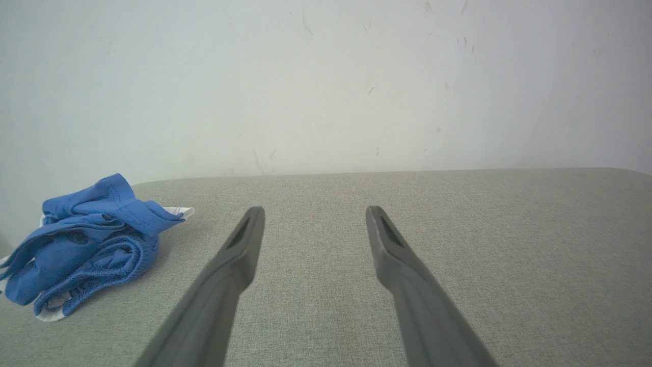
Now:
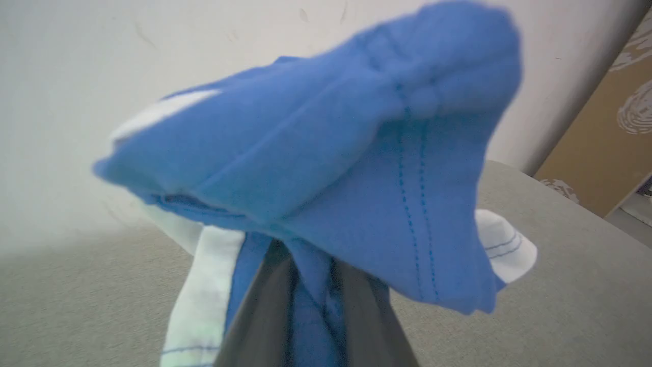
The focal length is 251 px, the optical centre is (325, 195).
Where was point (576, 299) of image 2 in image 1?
out of view
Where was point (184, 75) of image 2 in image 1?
[328, 57]
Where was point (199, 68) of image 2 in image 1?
[339, 52]
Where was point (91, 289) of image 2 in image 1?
[247, 191]
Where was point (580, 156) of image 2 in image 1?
out of view
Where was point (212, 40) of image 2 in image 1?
[352, 31]
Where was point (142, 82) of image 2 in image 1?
[299, 62]
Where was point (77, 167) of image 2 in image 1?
[245, 122]
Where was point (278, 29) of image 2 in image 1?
[404, 21]
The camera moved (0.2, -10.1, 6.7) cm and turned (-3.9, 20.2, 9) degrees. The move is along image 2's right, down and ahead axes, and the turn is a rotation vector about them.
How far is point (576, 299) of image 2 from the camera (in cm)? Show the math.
In image 1: out of view, so can't triangulate
Estimated depth ≈ 29.6 cm
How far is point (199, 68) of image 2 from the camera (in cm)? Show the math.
In image 1: (339, 52)
Lens distortion: small
Corrected for the turn = (339, 52) rotated by (3.9, -20.2, -9) degrees = (220, 25)
Parallax in y = 25 - 68 = -43 px
Pixels from centre = 25 - 195 = -170 px
Depth = (focal length × move down - pixels from centre × move ahead) / parallax = (251 × (-10.1) - (-170) × 6.7) / (-43) = (-2535.1 - (-1139)) / (-43) = -1396.1 / (-43) = 32.5 cm
